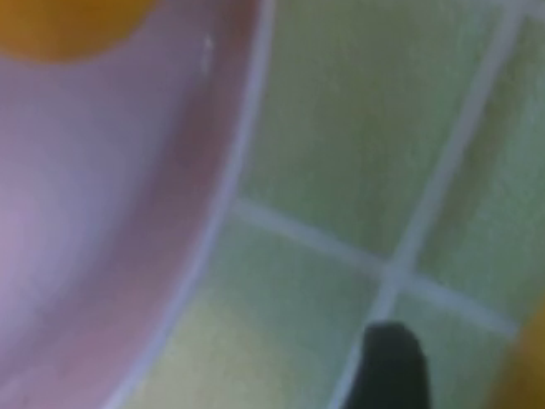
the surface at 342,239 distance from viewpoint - 15.3 centimeters
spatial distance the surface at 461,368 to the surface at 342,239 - 2.7 centimeters
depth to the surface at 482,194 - 14.8 centimeters
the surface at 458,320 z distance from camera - 15.1 centimeters
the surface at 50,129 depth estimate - 16.6 centimeters
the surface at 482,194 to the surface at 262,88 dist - 3.7 centimeters
